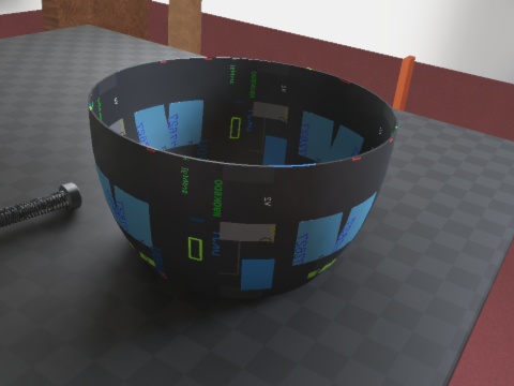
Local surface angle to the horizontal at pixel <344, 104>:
88°
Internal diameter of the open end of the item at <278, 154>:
24 cm
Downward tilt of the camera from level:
29°
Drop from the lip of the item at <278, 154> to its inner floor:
12 cm
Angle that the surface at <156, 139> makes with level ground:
74°
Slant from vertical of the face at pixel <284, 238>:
10°
